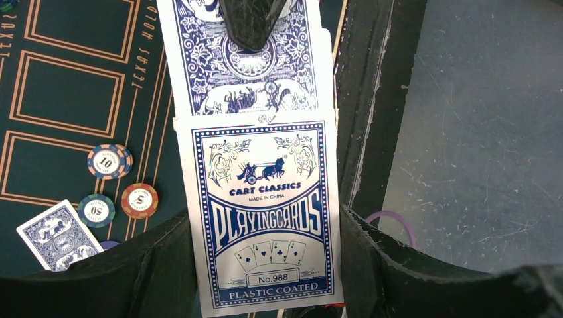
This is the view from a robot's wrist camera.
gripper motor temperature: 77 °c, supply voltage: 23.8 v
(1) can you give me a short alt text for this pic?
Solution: a gripper holds a pack of playing cards above a dark poker mat with chips on it.
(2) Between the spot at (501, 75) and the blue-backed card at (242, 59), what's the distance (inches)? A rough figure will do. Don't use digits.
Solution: nineteen inches
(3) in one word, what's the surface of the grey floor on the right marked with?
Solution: specks
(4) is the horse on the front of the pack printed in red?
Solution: no, it's printed in blue
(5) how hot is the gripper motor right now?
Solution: the gripper motor is at 77 °c.
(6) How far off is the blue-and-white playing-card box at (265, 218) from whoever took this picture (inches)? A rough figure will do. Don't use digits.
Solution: five inches
